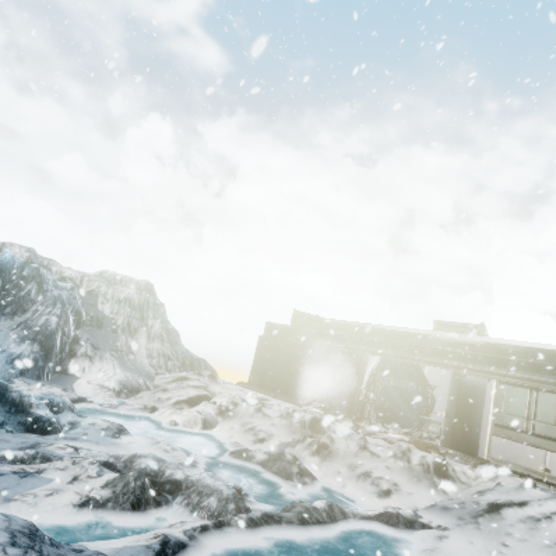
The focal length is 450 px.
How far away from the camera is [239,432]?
1613 centimetres

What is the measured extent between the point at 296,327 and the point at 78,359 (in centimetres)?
1081

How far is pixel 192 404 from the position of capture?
1868 cm

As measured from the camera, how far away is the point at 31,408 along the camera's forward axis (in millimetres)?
12795

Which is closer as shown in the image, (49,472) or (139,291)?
(49,472)

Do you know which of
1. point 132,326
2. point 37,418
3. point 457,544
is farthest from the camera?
point 132,326

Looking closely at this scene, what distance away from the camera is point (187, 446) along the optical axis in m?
15.1

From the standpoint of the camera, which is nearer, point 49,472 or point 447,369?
point 49,472

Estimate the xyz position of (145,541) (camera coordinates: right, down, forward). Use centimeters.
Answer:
(-193, 400, 720)

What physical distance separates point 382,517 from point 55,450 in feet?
24.0

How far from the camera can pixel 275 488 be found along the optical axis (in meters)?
11.8

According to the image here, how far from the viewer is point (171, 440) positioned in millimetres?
15424

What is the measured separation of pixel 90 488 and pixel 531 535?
29.6 ft

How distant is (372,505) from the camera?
444 inches

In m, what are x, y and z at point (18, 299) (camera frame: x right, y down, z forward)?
(-11.89, 1.03, 22.68)

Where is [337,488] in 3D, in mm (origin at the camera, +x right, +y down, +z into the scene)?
(1705, 5763, 12249)

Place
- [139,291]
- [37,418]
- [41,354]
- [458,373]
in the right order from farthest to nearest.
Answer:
[139,291]
[41,354]
[458,373]
[37,418]

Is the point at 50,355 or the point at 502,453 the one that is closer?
the point at 502,453

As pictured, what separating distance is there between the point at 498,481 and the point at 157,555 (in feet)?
35.3

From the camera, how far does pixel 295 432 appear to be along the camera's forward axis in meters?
16.0

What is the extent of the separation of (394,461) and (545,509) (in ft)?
14.0

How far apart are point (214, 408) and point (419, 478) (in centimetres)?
832

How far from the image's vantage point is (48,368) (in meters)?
20.2
